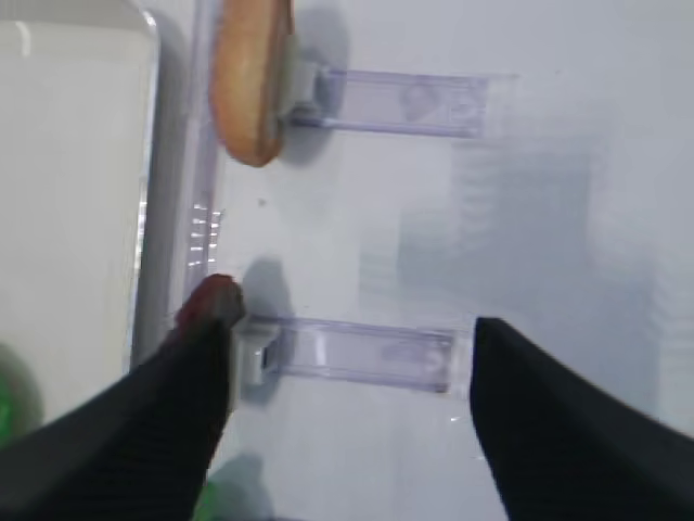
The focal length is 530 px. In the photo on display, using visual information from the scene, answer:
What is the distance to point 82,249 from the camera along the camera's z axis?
0.323 m

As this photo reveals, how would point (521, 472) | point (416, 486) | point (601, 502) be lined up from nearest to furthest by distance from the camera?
point (601, 502), point (521, 472), point (416, 486)

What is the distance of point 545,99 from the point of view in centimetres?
29.9

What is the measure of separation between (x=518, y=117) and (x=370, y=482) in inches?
9.15

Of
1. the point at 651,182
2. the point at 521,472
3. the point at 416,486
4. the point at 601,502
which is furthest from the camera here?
the point at 416,486

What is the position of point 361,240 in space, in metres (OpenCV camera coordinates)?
(0.007, -0.002, 0.312)

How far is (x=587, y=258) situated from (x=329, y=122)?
0.168 metres

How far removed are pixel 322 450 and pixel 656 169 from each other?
0.253m

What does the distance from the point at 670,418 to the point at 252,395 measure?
0.246 m

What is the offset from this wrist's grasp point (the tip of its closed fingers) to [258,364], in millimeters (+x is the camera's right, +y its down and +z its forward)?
(-48, 38, 157)

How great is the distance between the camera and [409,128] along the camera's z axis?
1.002 feet

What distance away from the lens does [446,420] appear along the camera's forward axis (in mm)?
317

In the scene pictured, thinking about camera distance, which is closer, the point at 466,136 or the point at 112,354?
the point at 466,136

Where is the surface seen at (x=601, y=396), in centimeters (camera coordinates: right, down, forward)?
(4.0, 2.4, 8.5)

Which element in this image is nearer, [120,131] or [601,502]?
[601,502]

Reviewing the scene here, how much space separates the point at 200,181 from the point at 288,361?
0.397 ft

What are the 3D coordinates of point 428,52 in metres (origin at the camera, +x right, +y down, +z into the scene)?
(0.045, -0.108, 0.302)

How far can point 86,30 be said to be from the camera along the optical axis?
1.032 ft

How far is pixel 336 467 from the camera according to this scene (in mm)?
323

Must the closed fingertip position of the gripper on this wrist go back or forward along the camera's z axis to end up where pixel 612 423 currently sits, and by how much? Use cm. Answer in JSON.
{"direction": "back", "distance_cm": 4.7}

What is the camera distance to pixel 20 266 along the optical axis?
32.6 cm

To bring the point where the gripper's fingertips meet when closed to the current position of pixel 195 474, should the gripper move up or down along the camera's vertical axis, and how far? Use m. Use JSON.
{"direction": "down", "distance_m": 0.019}

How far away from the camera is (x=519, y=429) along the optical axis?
0.093m

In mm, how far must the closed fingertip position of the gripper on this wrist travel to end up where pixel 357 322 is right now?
194

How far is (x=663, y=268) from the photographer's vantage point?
30.3cm
